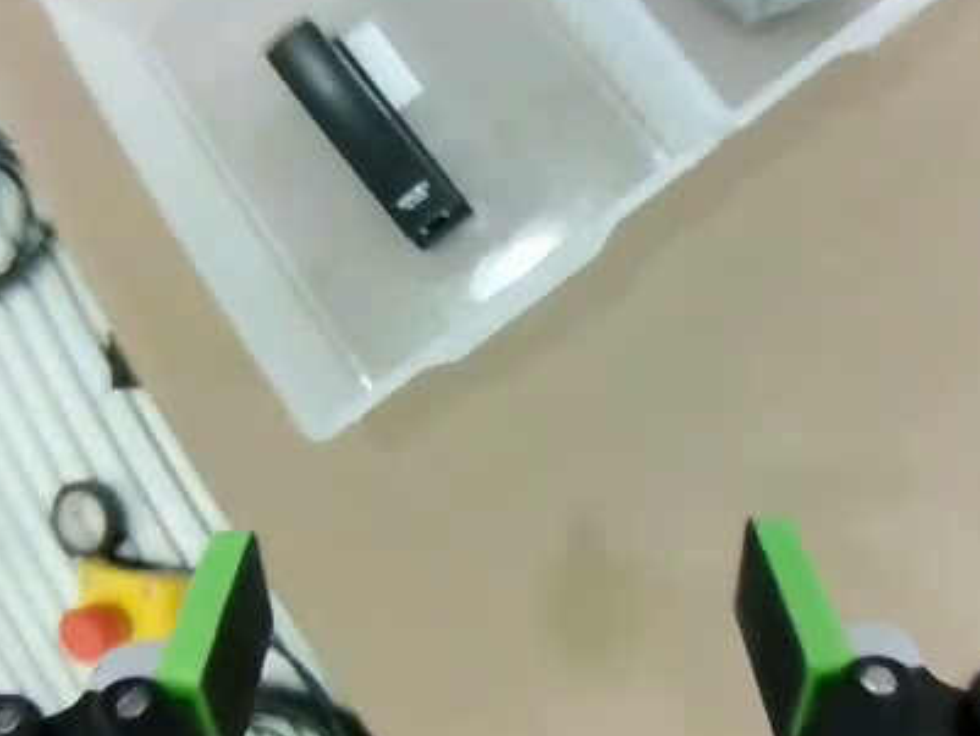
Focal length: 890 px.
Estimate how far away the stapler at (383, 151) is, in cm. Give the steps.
Real size ≈ 12.1 cm
Endpoints: (288, 31), (449, 234)
Size in the image = sqrt((449 - 288)^2 + (234 - 31)^2) = 259 px
Distance = focal length * real size / size in the image = 890 * 12.1 / 259 = 41.6 cm
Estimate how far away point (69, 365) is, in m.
0.621
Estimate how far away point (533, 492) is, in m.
0.418
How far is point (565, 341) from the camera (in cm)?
42.2
